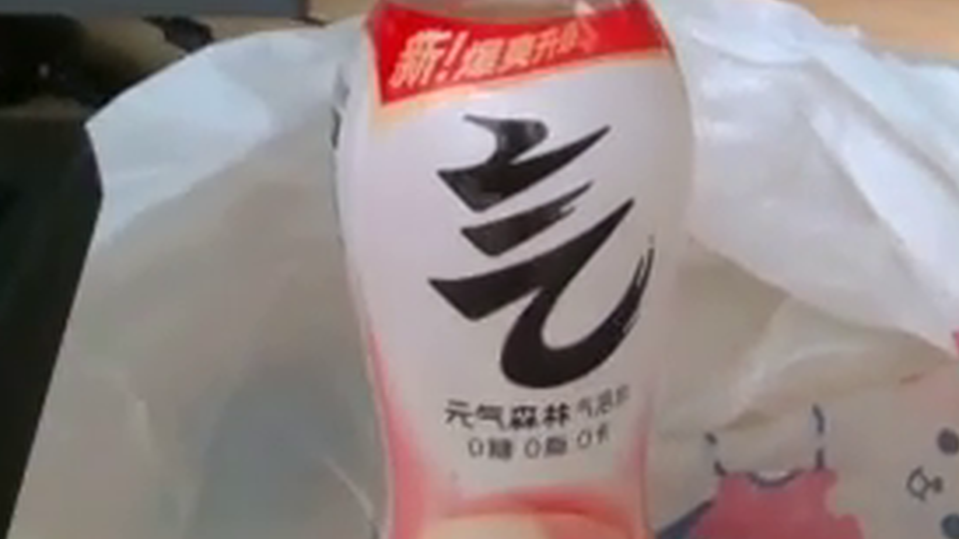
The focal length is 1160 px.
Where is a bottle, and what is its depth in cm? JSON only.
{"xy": [516, 106], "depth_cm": 18.0}
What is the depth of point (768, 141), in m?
0.307
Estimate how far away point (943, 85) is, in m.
0.294
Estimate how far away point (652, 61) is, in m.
0.190
